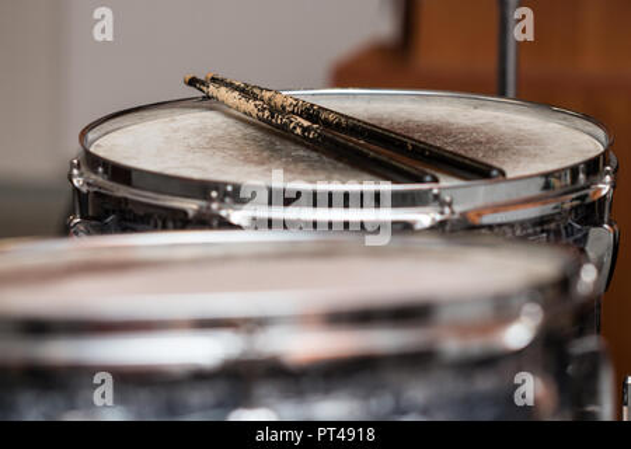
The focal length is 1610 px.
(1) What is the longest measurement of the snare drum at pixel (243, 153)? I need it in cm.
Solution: 35.3
